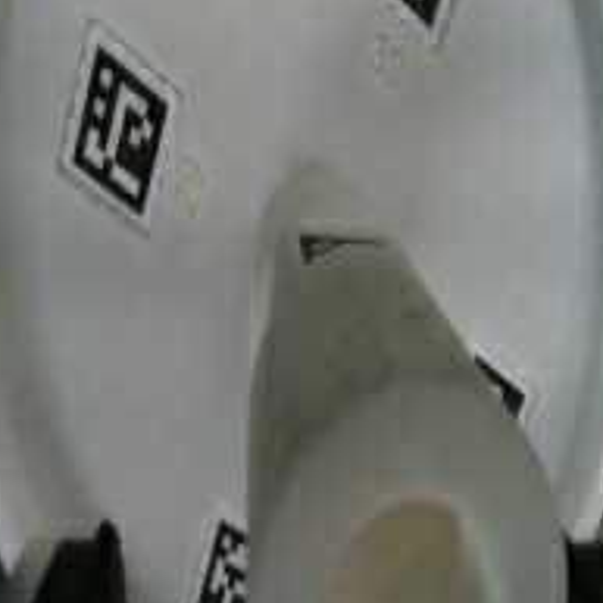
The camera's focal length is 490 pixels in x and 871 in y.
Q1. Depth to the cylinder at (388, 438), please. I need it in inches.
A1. Roughly 2.3 in.

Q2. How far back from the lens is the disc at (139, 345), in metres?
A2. Around 0.152 m.

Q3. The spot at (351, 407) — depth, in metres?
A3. Maybe 0.060 m.

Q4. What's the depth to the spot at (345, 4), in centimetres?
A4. It's about 14.1 cm away.

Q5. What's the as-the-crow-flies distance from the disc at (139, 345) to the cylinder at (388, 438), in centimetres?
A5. About 11.0 cm, straight-line.

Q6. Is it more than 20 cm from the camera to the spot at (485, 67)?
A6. No.

